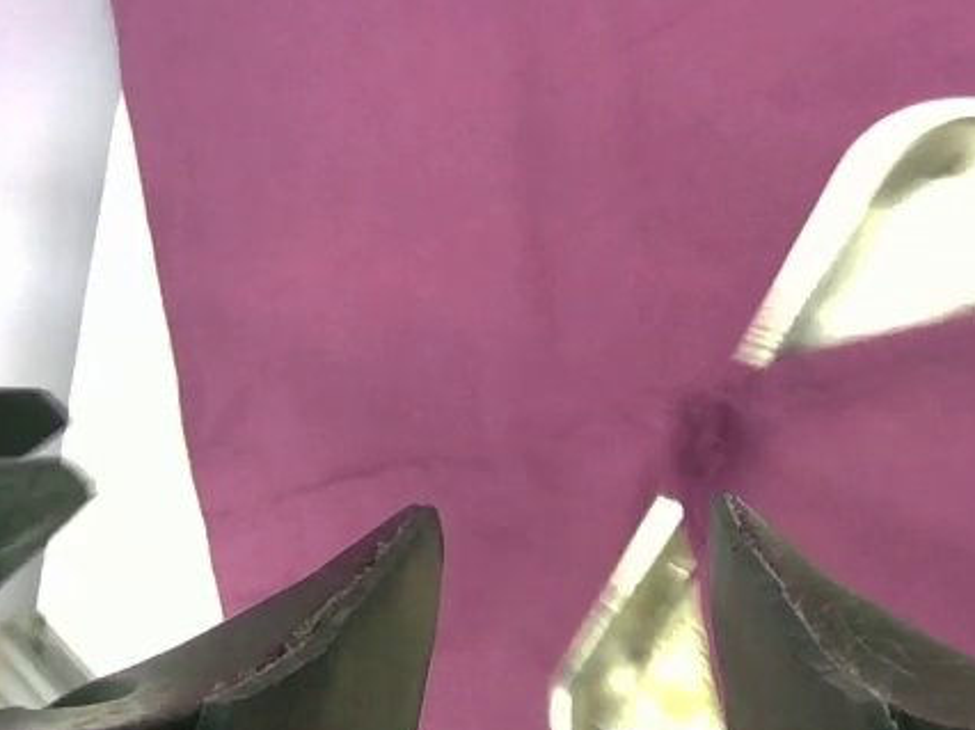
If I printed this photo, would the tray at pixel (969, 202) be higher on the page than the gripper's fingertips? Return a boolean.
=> true
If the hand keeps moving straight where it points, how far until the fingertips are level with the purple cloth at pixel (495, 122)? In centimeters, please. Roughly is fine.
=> 23
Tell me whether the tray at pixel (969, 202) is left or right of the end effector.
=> right
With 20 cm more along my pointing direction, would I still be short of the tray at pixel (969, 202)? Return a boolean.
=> false
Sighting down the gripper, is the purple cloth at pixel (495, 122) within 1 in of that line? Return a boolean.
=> false
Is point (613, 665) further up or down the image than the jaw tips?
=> down
